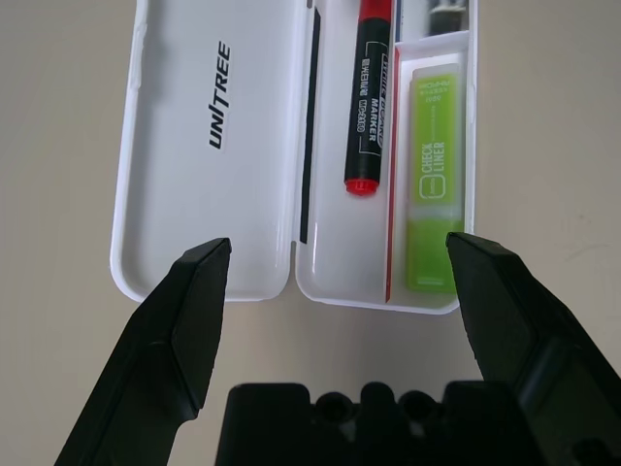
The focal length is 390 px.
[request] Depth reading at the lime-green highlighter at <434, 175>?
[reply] 18.3 cm
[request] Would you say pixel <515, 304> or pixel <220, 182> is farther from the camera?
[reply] pixel <220, 182>
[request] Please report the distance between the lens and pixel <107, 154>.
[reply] 28.1 cm
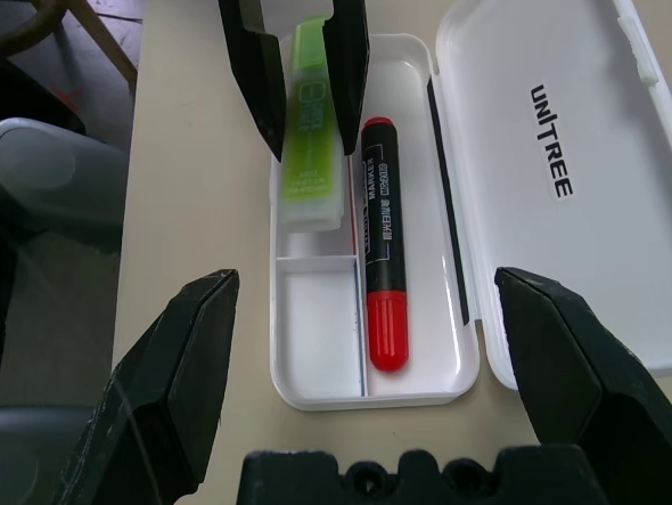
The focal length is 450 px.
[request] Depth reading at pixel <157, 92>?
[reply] 24.1 cm
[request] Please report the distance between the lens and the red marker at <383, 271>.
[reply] 19.5 cm
